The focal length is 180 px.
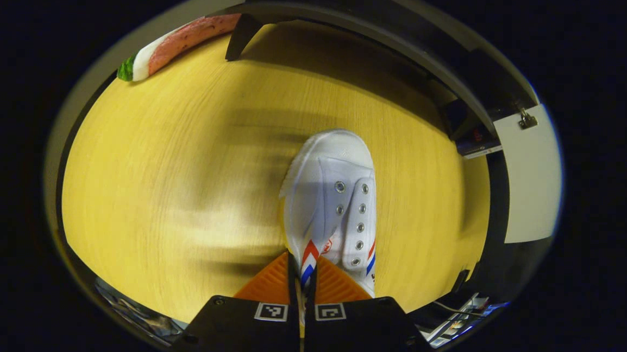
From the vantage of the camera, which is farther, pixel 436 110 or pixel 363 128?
pixel 436 110

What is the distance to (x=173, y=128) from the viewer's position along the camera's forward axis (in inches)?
5.04

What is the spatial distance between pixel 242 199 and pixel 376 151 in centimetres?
15.9

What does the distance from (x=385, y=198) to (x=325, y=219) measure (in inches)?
3.91

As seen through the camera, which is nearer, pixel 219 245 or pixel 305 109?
pixel 219 245

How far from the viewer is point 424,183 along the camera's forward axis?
218 millimetres

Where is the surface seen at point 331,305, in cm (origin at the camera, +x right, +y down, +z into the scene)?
(1.0, 7.3, 6.3)

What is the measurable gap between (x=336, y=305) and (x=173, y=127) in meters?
0.21

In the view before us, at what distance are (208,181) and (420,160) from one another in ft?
0.89

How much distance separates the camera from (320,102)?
186 millimetres

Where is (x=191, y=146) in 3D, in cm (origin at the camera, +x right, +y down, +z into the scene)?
(-11.4, -3.4, 13.3)

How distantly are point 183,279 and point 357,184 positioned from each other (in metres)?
0.20

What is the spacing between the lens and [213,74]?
0.15 meters

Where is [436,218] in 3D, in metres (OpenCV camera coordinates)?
(0.196, 0.072, 0.218)

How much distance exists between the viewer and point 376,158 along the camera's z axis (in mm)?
195

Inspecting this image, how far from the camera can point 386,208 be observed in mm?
187

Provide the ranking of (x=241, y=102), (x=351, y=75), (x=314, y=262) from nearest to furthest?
(x=314, y=262), (x=241, y=102), (x=351, y=75)

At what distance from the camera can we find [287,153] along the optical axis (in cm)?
16.2

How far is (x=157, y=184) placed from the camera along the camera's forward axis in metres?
0.11

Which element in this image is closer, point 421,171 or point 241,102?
point 241,102

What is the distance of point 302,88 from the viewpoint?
0.18 m

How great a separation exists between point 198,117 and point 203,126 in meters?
0.01

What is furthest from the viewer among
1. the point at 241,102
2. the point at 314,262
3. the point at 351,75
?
the point at 351,75
